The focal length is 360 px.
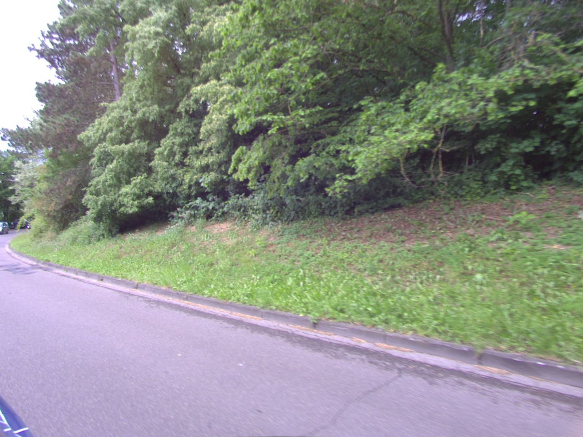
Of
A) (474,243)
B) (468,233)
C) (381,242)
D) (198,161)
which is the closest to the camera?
(474,243)

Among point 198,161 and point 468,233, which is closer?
point 468,233

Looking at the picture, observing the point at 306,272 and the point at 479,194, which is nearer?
the point at 306,272

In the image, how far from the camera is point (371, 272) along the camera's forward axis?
20.7 ft

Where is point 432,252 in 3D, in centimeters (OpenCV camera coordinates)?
(242, 56, 634)

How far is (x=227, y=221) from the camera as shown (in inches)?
489

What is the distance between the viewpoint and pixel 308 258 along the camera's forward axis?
7531mm

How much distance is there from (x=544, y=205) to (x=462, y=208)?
1.47 meters

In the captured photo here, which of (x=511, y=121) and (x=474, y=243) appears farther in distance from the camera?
(x=511, y=121)

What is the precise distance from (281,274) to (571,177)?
6203mm

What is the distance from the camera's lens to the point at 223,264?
8259mm

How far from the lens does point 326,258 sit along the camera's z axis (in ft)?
24.0

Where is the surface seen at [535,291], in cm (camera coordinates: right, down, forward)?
(312, 91, 476)

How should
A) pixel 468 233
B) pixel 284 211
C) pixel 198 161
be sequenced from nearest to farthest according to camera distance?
pixel 468 233, pixel 284 211, pixel 198 161

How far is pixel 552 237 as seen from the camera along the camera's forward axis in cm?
576

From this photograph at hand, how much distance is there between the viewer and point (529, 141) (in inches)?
307

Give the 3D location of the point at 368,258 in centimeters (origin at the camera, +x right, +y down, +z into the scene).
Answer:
(141, 72, 673)

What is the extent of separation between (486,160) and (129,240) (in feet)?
43.1

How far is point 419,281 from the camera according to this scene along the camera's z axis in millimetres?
5692

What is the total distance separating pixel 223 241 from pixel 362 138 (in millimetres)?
5073

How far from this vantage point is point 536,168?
8796 millimetres

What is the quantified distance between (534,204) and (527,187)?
2.79ft

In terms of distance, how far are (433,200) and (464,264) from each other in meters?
3.69
